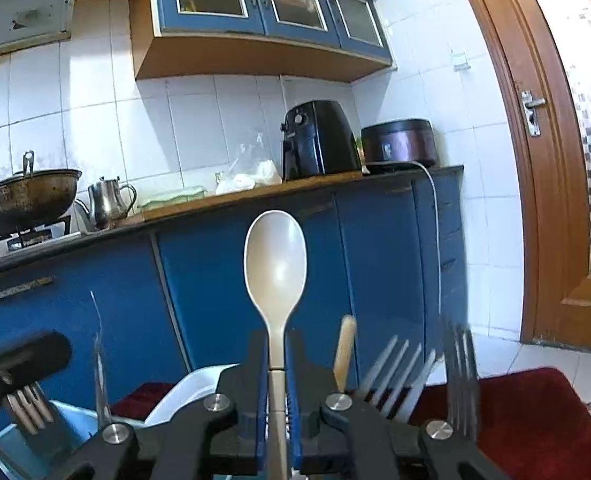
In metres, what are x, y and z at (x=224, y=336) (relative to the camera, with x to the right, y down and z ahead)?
(-0.148, 0.204, 0.661)

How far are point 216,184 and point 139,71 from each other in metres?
0.515

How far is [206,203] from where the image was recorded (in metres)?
0.612

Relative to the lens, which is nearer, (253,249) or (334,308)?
(253,249)

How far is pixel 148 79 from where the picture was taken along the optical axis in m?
1.016

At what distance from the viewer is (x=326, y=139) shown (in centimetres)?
106.3

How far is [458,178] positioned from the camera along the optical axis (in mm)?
1298

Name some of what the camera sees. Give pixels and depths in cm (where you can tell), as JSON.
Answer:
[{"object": "dark red cloth", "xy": [539, 430]}, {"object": "beige spoon", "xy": [276, 267], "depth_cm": 13.9}, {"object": "air fryer", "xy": [317, 144], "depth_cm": 105.1}, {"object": "teal holder", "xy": [74, 425], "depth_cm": 13.6}]

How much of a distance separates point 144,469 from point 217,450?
1.9cm

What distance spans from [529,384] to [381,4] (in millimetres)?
1711

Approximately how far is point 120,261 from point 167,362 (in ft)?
0.730

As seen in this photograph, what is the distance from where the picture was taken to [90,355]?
1.611ft

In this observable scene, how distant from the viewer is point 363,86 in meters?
1.569

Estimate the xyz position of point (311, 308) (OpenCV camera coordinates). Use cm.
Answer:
(3.9, 17.0, 80.3)

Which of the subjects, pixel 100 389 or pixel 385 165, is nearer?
pixel 100 389

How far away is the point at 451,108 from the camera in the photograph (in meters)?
1.242

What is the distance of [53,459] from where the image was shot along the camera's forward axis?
4.68 inches

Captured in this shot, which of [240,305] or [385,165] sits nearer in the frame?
[240,305]
